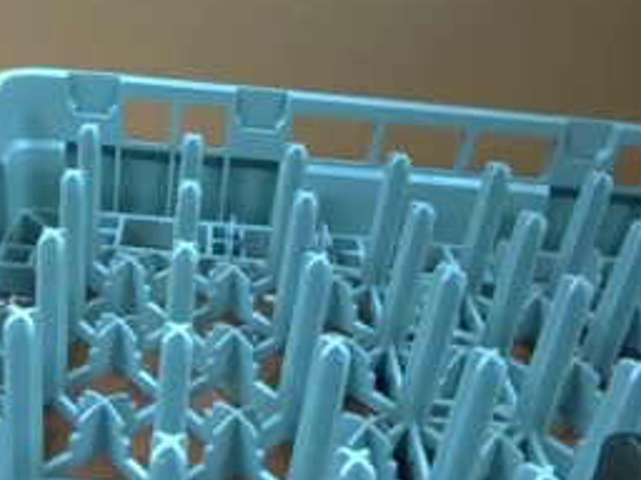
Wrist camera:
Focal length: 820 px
(1) The spot at pixel (461, 208) and the grey rack located at (414, 353): which of them is farther from the lens?
Solution: The spot at pixel (461, 208).
(2) depth of the spot at pixel (469, 201)
Solution: 19.3 inches.
(3) the depth at the spot at pixel (128, 21)?
Solution: 22.0 inches.
(4) Tell me the depth offset from the spot at pixel (634, 463) to the spot at pixel (341, 266).
Solution: 14.8 inches.
(5) how far is the spot at pixel (461, 208) from the grey rack located at (414, 353) in real life
Solution: 6.1 inches.
(6) Tell me the distance from the viewpoint to the spot at pixel (482, 216).
Solution: 18.7 inches.
